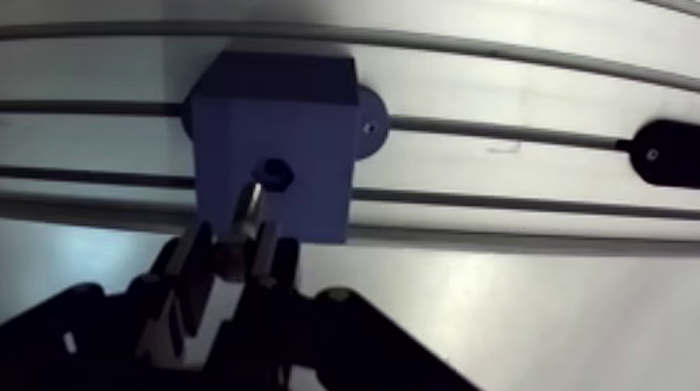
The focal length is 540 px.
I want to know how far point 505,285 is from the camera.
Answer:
36.6 cm
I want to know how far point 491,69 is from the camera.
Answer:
29.4 cm
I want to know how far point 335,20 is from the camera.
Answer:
27.7 cm
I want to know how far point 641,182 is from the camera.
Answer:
33.5 cm
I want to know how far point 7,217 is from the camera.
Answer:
32.7 cm
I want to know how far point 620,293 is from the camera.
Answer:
37.5 cm
